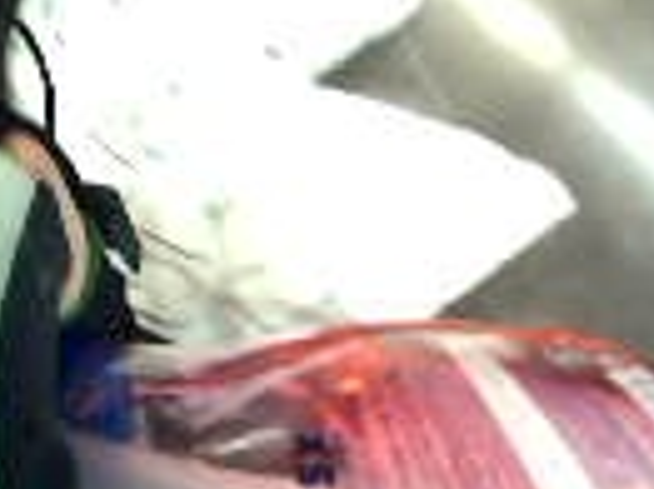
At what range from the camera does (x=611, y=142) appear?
0.238 metres

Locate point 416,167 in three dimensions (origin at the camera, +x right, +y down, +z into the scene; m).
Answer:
(0.059, -0.051, 0.265)

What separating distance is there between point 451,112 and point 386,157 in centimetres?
5.3

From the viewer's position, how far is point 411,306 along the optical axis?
309mm

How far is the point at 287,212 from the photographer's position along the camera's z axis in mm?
289

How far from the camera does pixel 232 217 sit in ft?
0.947

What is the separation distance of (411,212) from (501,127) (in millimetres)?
86

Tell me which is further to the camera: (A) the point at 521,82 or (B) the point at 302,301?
(B) the point at 302,301

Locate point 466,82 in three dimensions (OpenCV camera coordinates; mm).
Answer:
(88, -107, 244)

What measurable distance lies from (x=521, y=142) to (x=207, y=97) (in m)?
0.216

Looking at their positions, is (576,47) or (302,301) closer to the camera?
(576,47)

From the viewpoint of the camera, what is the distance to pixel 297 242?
29.8 cm

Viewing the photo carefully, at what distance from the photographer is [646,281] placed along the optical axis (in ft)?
0.917

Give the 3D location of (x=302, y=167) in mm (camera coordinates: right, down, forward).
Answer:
(-17, -50, 276)

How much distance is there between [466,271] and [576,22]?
0.200 metres

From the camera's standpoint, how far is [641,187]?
24.7cm

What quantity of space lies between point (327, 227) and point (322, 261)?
27mm

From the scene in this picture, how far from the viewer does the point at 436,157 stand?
0.259m

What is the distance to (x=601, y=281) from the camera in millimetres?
285

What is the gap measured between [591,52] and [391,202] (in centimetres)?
17.8

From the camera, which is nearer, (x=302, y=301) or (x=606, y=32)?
(x=606, y=32)
